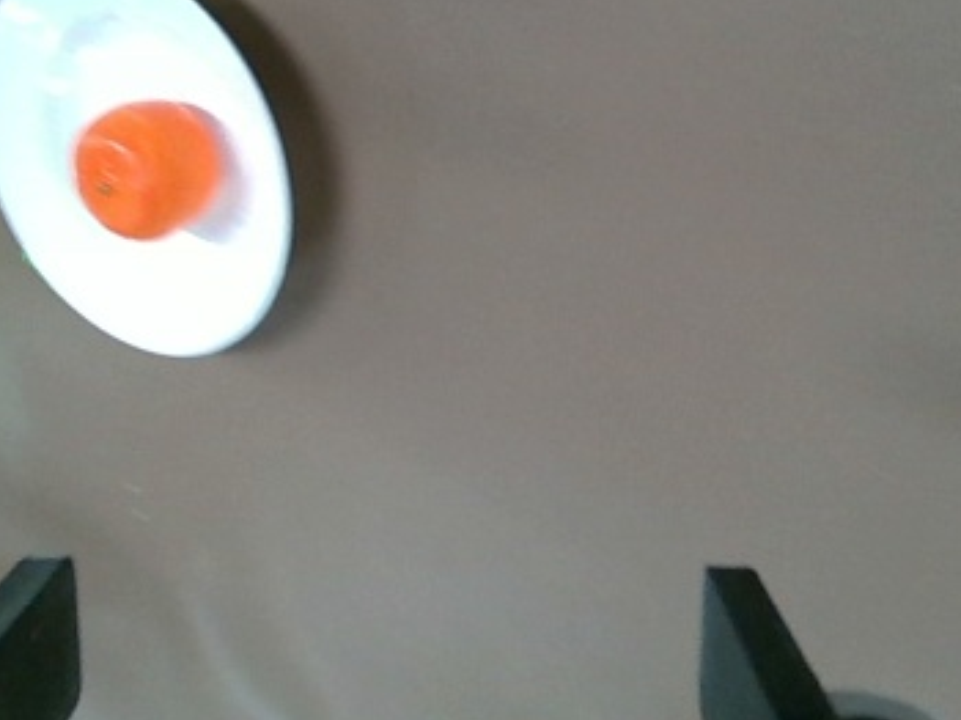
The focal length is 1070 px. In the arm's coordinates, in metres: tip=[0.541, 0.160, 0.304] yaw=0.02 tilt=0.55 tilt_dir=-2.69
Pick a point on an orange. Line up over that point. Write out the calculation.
Orange: at (146, 166)
Spot straight below the gripper: (816, 125)
Offset right in the image ≈ -0.313 m
Offset up in the image ≈ -0.048 m
Image right, in the arm's axes = (cos(yaw), sin(yaw)) = (cos(0.02), sin(0.02)) = (1.000, 0.020)
Image up, in the arm's axes = (-sin(yaw), cos(yaw)) = (-0.020, 1.000)
Move = offset right * image right + offset up * image up = -0.313 * (1.000, 0.020) + (-0.048) * (-0.020, 1.000) = (-0.312, -0.054) m
Target = tip + move = (0.541, 0.160) + (-0.312, -0.054) = (0.229, 0.106) m
Length of the move = sqrt((-0.312)^2 + (-0.054)^2) = 0.317 m
Already lined up (within 0.02 m)? 0.317 >= 0.02, so no
